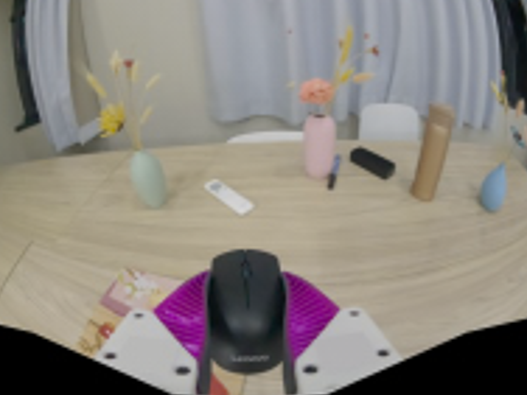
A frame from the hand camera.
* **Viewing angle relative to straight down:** 53 degrees
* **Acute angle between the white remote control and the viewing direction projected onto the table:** 41 degrees
